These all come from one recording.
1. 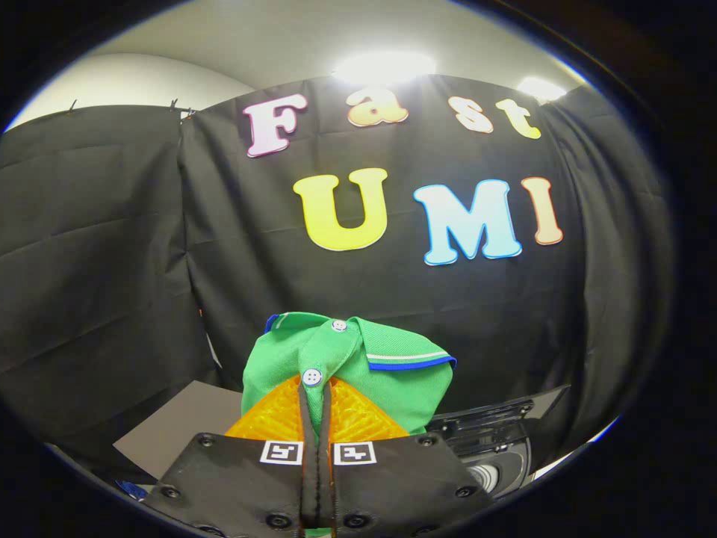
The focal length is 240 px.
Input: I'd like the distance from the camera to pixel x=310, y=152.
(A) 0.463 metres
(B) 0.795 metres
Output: B
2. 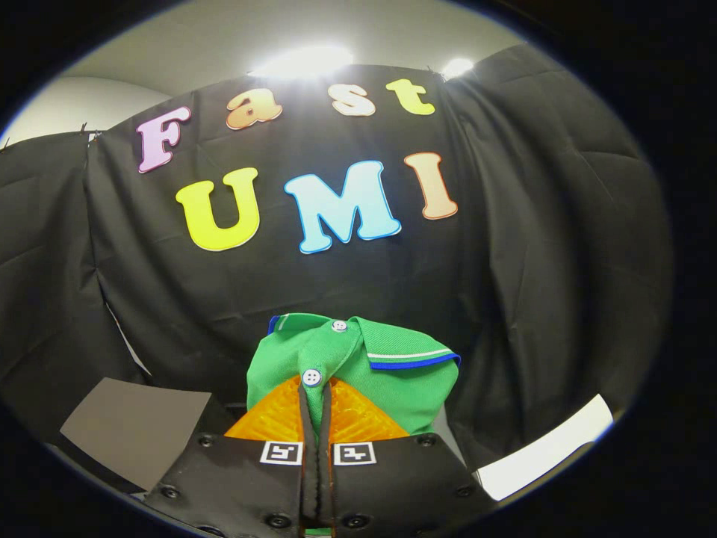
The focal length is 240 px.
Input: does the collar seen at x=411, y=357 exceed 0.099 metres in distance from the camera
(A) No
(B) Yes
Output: B
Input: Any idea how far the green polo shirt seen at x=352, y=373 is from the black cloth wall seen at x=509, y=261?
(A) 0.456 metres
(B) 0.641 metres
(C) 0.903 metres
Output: C
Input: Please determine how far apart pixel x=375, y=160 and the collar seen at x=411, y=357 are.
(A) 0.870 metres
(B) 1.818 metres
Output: A
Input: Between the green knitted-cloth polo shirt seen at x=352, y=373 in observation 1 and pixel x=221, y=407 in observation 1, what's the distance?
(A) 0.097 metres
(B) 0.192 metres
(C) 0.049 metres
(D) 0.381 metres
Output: D
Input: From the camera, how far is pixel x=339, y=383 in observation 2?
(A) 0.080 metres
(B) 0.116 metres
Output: B
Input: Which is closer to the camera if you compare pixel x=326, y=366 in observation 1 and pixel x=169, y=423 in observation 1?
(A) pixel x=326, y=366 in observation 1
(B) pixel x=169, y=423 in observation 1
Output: A
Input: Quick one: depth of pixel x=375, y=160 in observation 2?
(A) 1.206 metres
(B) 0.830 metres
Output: B
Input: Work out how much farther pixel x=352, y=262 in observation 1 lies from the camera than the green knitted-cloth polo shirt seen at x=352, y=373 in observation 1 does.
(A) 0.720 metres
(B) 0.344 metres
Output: A
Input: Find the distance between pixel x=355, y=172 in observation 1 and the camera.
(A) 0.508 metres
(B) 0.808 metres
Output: B
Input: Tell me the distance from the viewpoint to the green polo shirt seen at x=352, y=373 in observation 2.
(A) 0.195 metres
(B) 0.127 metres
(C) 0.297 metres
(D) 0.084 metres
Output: B
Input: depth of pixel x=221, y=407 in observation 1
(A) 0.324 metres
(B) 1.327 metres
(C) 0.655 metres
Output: A
